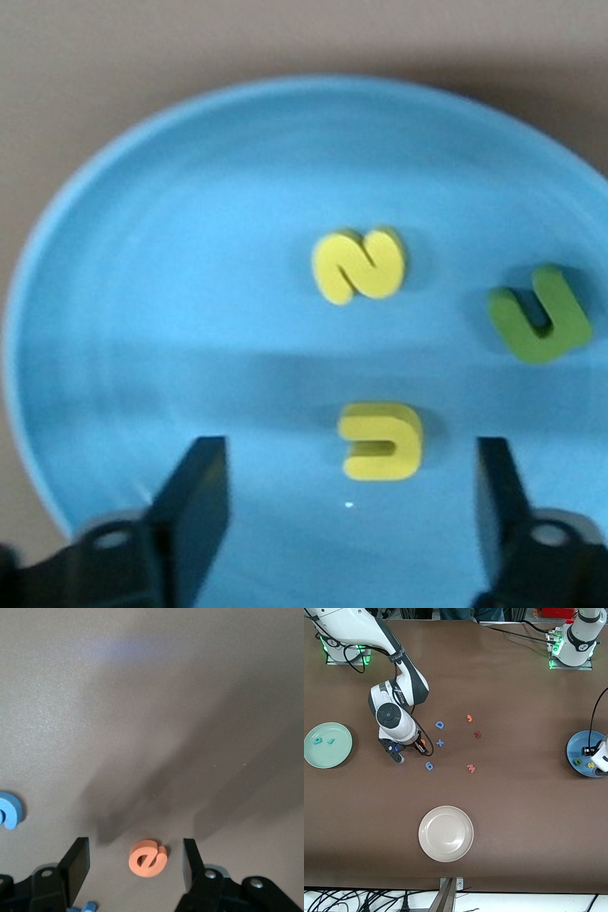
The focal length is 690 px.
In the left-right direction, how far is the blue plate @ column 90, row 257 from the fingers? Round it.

7 cm left.

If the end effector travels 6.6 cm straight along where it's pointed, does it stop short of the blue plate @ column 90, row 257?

No.

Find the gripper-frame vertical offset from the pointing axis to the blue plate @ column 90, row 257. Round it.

5 cm up.

